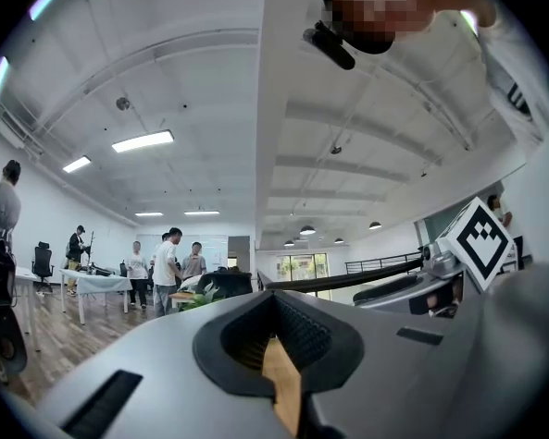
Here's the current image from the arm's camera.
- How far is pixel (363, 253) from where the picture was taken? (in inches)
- Around 236.2 inches.
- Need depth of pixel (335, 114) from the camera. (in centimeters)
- 221.0 centimeters, roughly.
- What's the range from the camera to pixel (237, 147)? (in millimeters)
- I'd estimate 2996 millimeters.
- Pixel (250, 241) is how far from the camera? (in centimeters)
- The depth is 550.9 centimeters.
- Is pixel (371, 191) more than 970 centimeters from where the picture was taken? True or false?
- false
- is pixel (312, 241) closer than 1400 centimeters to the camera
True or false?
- true
